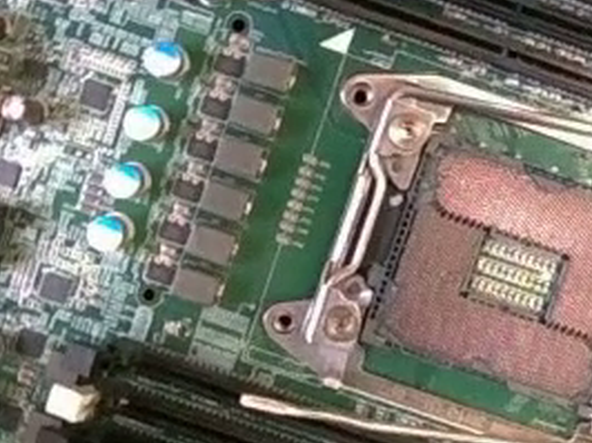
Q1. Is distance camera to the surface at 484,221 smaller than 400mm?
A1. Yep.

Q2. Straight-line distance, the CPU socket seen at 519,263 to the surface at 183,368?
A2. Estimated: 82mm.

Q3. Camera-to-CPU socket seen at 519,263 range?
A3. 203mm or so.

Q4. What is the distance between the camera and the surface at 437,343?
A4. That's 204mm.

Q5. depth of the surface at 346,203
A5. 206mm or so.

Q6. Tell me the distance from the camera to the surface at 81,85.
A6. Roughly 209mm from the viewpoint.

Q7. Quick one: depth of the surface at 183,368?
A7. Somewhere near 203mm.

